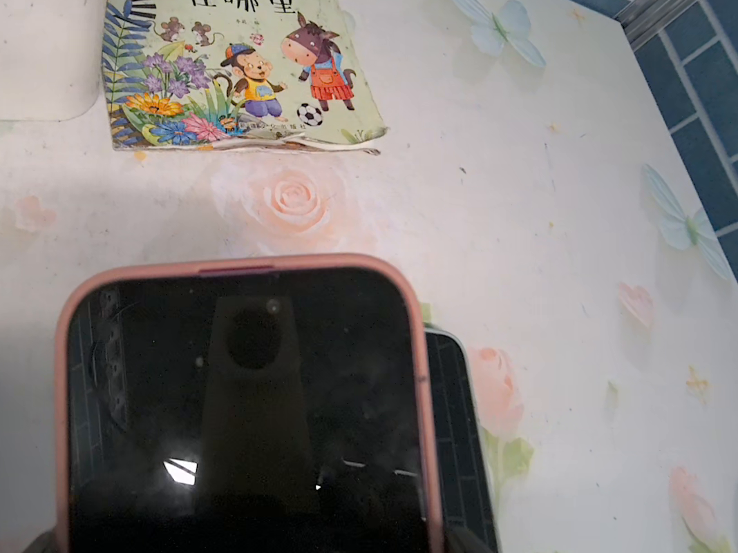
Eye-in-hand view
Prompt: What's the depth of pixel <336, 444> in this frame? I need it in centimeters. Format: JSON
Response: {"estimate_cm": 8.9}

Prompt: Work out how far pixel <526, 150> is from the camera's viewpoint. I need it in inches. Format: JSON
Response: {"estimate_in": 16.2}

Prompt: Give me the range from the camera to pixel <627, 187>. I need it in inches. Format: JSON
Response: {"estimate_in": 18.8}

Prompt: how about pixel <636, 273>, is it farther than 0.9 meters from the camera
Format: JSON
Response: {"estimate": false}

